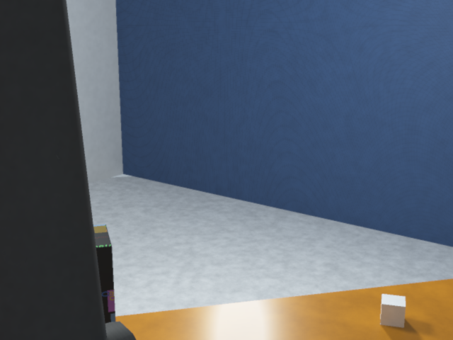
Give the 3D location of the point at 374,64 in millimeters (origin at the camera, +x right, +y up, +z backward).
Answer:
(929, 663, -3626)

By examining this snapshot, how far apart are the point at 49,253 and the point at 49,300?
0.086 feet

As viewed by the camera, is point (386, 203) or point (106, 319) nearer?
point (106, 319)

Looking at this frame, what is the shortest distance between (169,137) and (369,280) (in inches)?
90.85

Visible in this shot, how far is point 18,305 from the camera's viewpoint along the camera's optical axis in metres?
0.320

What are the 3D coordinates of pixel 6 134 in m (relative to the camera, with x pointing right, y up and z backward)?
(-0.118, 0.019, -0.309)

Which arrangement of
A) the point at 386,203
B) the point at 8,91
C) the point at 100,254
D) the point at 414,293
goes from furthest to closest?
the point at 386,203, the point at 414,293, the point at 100,254, the point at 8,91

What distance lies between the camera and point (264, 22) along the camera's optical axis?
4056 mm

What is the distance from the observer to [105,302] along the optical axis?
56.8 centimetres

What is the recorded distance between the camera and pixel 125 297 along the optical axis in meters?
2.889

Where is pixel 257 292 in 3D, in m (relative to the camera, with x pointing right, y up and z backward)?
(0.157, -0.621, -2.944)

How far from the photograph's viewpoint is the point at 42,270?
32.0cm

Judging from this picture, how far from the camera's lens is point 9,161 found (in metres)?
0.311

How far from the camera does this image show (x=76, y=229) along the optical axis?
0.333m

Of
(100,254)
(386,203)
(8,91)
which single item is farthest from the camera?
(386,203)

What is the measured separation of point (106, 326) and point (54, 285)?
0.070 m

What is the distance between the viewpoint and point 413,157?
359.2cm

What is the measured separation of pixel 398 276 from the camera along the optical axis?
3130 millimetres

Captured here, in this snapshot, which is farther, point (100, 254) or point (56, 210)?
point (100, 254)

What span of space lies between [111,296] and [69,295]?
246mm

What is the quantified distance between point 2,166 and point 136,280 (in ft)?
9.363

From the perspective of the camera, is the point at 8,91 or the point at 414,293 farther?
the point at 414,293

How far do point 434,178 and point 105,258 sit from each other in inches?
129.35
